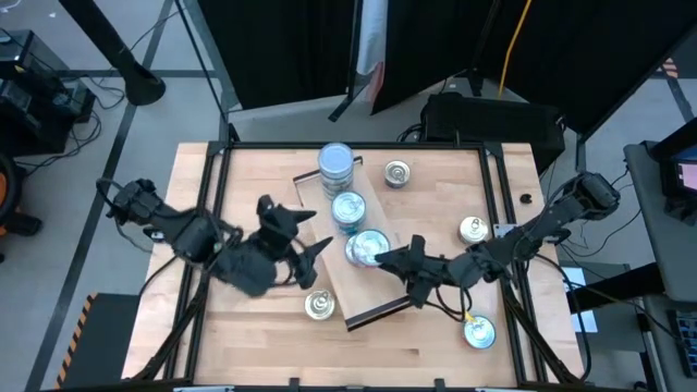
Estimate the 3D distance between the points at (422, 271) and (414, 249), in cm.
6.9
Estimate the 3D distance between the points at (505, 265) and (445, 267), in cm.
11.8
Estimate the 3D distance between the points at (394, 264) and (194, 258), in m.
0.398
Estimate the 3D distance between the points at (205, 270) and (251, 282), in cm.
7.8
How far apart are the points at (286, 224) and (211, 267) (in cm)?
12.5
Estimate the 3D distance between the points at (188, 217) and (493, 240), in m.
0.580
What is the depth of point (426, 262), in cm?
73.3
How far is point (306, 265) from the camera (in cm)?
57.3
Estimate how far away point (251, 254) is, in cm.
48.7
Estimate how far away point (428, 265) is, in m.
0.730
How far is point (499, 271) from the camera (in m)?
0.707
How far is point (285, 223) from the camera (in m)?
0.547
